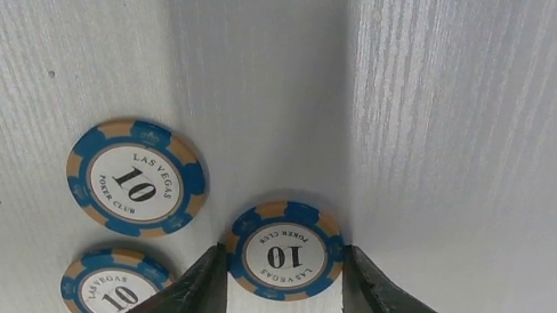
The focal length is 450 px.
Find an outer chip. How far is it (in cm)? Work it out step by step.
Location: (135, 176)
Endpoints: (79, 140), (193, 216)
Span in pixels = √((193 − 79)² + (216 − 140)²) = 137 px
Real span ≈ 3.9 cm
Depth = focal length × real span ÷ span in pixels = 450 × 3.9 ÷ 137 = 12.8 cm
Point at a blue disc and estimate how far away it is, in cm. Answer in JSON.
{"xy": [107, 281], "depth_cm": 15.2}
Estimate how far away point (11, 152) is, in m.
0.128
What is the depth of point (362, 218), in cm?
14.5
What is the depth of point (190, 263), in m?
0.153
